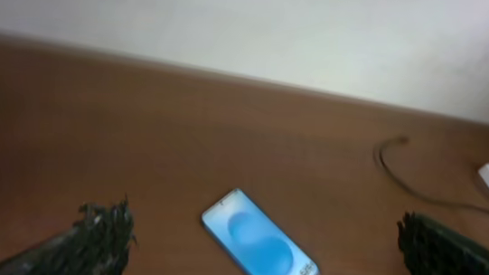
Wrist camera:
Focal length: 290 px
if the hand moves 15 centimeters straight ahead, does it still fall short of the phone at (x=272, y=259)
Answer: yes
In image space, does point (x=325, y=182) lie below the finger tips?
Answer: no
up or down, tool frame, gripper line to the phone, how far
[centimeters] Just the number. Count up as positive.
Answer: -25.3
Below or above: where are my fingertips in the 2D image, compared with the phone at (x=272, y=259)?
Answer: above
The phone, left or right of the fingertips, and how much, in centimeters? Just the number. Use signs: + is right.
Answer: +0.1
